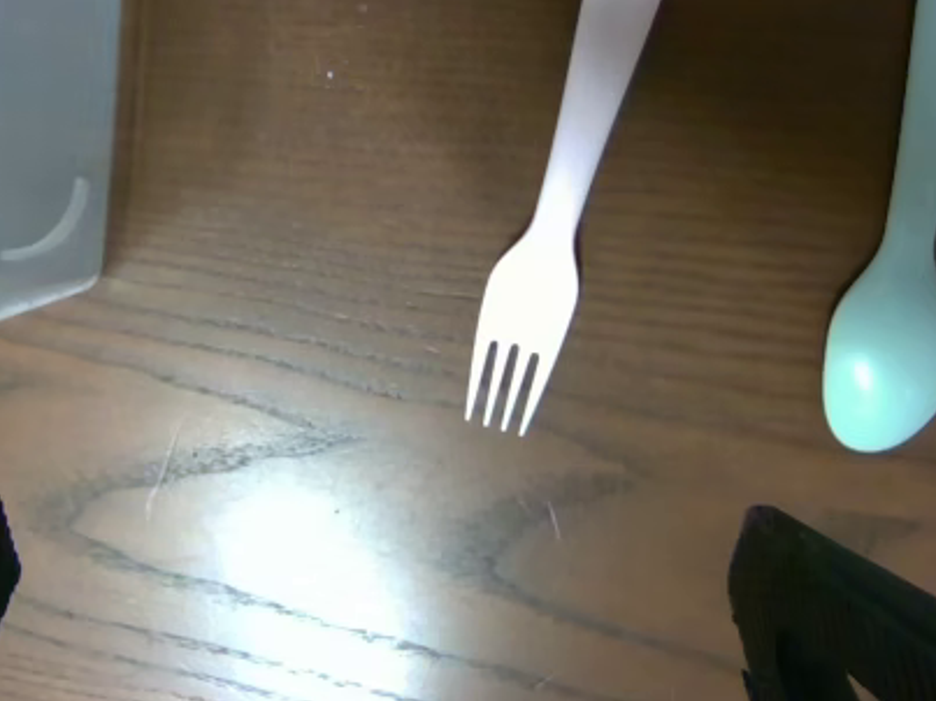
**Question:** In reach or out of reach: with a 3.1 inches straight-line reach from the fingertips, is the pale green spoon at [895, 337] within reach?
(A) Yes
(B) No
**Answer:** B

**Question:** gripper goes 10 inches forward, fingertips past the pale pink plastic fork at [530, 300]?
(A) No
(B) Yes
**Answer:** B

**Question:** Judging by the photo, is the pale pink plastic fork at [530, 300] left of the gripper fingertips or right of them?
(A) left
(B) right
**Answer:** B

